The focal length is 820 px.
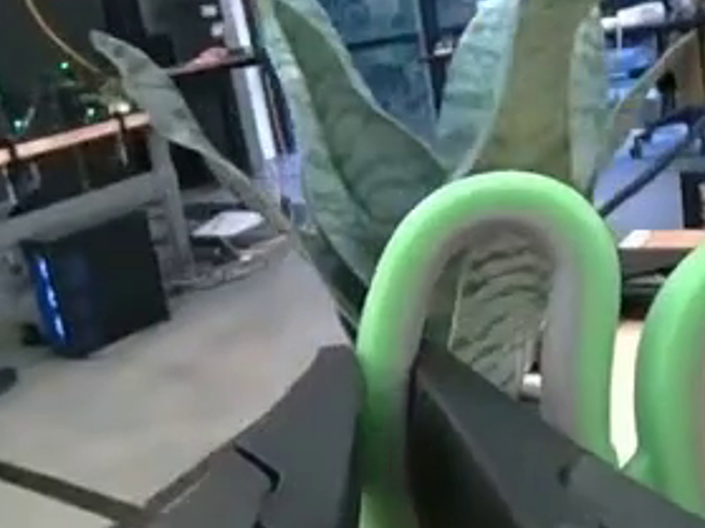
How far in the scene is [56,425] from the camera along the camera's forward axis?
8.956 feet

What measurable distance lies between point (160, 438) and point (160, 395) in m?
0.332

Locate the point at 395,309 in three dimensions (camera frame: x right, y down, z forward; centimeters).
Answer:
(0.5, 0.6, 10.8)

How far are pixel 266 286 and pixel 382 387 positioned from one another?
150.00 inches

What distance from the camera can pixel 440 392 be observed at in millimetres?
91

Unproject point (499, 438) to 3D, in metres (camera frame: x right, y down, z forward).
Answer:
(0.014, 0.017, 0.079)

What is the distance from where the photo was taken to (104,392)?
9.648 ft

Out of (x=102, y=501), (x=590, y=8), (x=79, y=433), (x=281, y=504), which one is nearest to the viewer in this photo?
(x=281, y=504)

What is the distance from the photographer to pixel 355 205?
0.252m

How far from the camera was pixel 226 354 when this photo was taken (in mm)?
3113

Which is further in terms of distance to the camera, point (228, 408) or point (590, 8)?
point (228, 408)

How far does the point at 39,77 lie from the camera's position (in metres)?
3.464

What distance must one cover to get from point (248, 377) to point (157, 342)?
68.0 cm

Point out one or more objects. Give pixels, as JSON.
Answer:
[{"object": "green-handled scissors", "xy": [653, 380]}]

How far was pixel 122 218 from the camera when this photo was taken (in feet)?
11.223

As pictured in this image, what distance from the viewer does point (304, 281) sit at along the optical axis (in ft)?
12.791

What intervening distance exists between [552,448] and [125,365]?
3278mm

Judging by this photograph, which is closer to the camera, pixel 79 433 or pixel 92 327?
pixel 79 433
